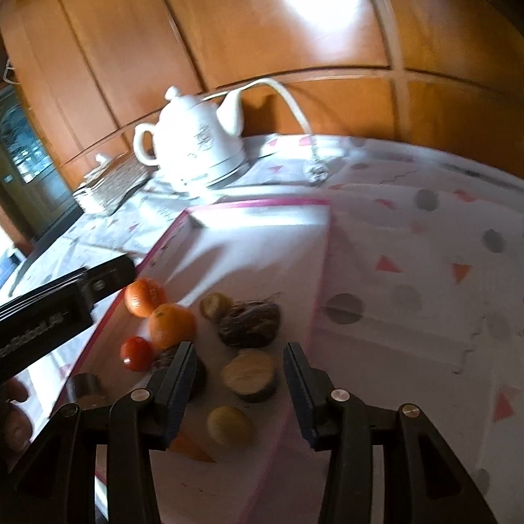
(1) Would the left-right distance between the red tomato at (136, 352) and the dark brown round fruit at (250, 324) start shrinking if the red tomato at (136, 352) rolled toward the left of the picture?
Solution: no
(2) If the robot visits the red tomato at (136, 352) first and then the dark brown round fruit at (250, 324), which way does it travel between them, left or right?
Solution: right
